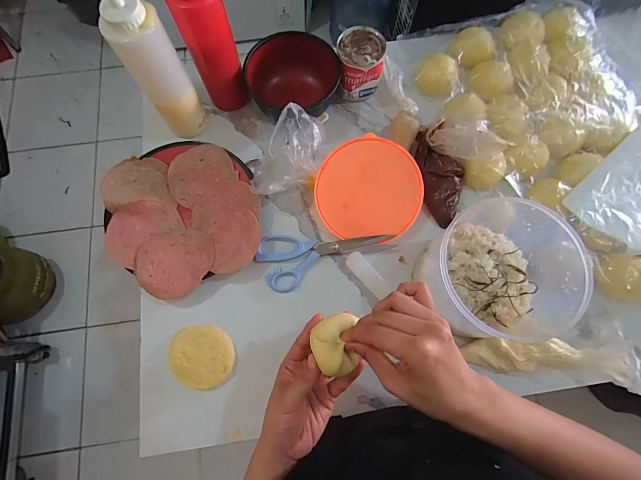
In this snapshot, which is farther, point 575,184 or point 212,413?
point 575,184

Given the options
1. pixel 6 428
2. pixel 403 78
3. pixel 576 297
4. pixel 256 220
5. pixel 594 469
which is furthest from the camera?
pixel 6 428

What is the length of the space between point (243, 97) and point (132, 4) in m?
0.180

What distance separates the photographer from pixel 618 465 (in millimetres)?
268

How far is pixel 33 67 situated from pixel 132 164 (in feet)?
5.764

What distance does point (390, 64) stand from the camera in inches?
20.89

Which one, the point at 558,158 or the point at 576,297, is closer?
the point at 576,297

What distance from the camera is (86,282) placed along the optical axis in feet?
4.313

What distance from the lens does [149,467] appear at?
1166 millimetres

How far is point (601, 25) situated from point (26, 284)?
1.709 metres

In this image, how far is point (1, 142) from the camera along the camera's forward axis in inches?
59.27

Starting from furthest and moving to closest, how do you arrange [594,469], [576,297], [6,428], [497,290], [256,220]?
[6,428]
[256,220]
[497,290]
[576,297]
[594,469]

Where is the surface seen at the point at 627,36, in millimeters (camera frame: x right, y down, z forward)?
(492, -327, 528)

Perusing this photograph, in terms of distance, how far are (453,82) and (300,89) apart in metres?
0.243

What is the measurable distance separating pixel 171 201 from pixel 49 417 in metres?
1.244

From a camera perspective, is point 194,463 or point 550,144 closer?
point 550,144

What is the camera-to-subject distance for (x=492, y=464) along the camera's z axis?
0.782 feet

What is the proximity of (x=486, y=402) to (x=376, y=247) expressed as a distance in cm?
25.9

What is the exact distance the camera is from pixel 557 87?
0.506 meters

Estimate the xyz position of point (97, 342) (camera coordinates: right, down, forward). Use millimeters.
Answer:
(-858, 393, 1265)

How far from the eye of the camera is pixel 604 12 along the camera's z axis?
556 millimetres

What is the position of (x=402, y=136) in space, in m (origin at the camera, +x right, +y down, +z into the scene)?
(0.125, -0.158, 0.502)

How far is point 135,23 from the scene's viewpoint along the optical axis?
357mm
